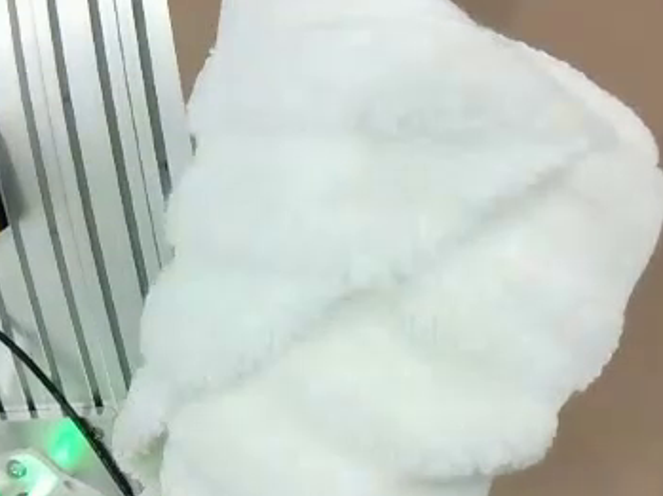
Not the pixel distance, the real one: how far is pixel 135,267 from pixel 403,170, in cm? Estimated: 41.0 cm.
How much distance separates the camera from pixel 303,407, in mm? Looks like 92 mm.
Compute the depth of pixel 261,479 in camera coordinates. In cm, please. Estimated at 9.3 cm.
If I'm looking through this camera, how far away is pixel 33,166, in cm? Approximately 45.1 cm.
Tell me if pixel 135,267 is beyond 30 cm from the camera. yes
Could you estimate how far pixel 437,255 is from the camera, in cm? Pixel 437,255 sits about 8.9 cm away.
